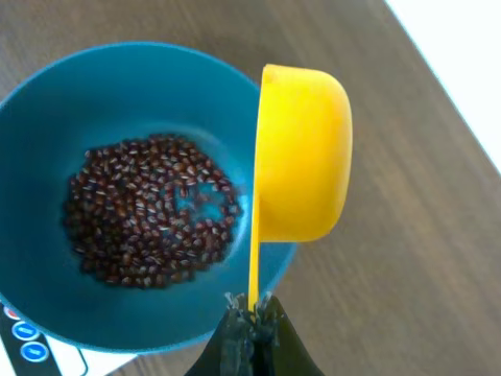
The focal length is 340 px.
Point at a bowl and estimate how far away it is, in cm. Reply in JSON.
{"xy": [136, 89], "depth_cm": 22.0}
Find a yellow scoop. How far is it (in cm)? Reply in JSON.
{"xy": [303, 132], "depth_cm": 10.1}
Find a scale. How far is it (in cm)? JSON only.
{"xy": [4, 348], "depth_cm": 21.1}
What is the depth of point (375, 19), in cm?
38.9
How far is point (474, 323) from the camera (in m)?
0.31
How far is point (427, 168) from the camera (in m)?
0.35
